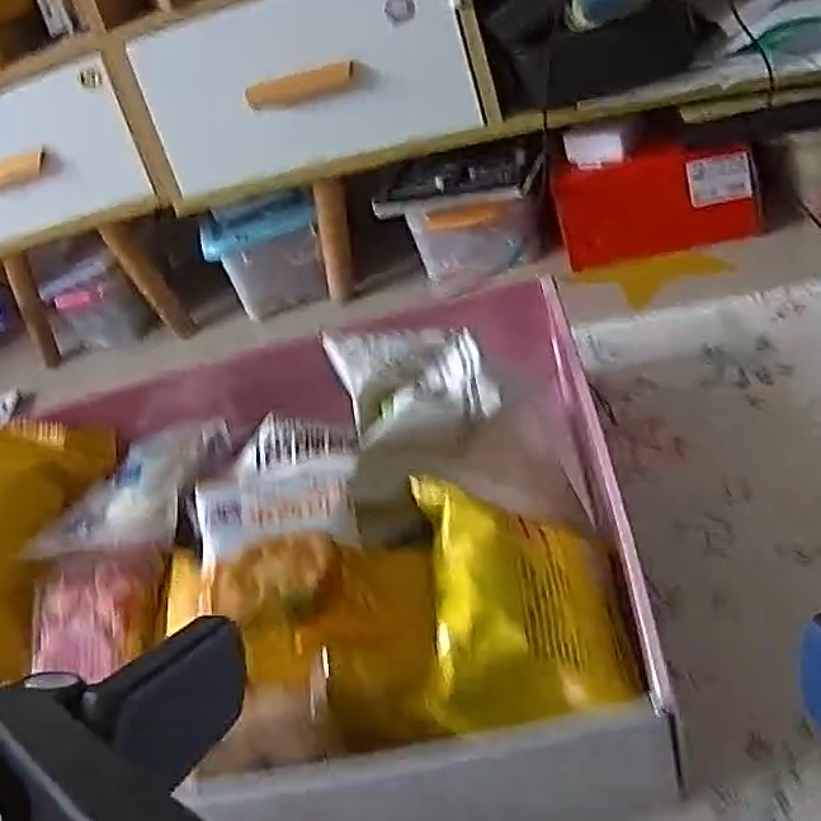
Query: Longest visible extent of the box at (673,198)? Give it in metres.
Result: 0.228 m, roughly.
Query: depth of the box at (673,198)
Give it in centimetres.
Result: The camera is 103.7 cm from the box at (673,198).
